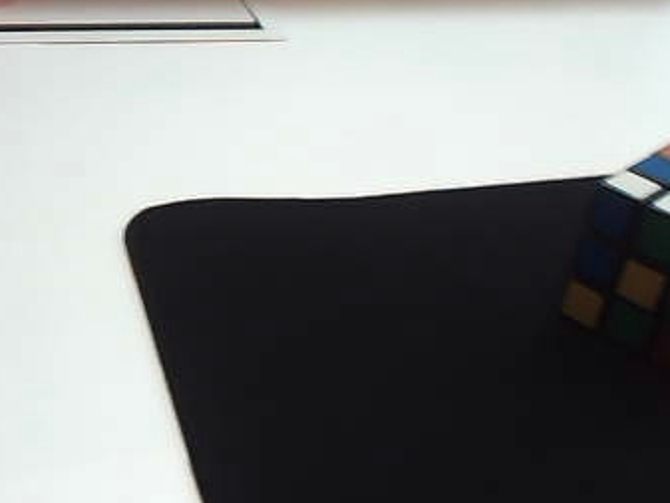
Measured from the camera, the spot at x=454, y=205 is 16.3in away.
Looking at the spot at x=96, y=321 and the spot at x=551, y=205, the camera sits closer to the spot at x=96, y=321.
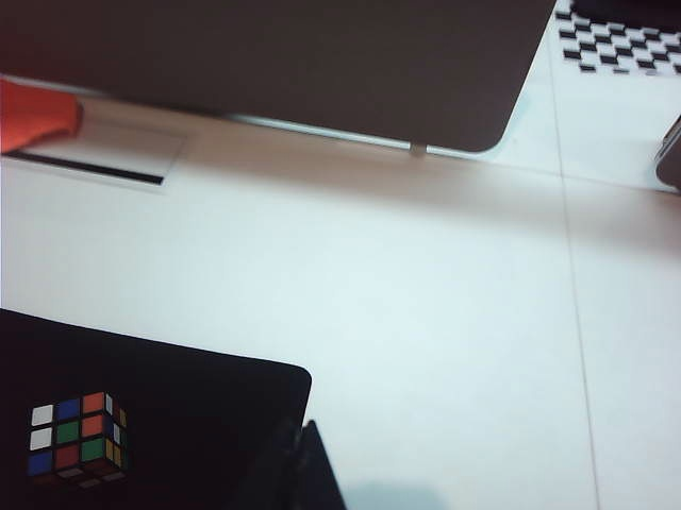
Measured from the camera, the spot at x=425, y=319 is 20.8in away.
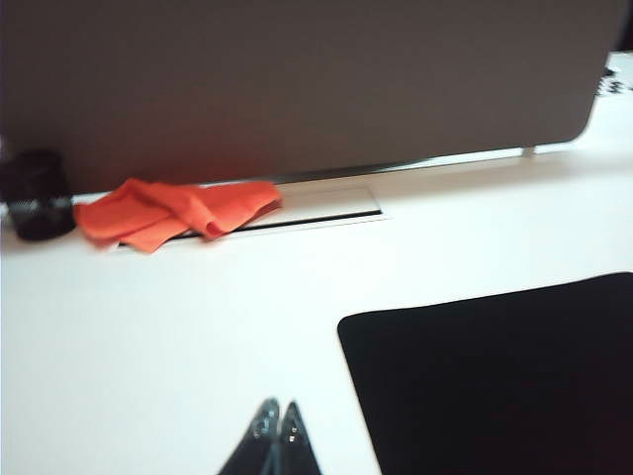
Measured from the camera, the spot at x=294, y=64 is 25.2in away.
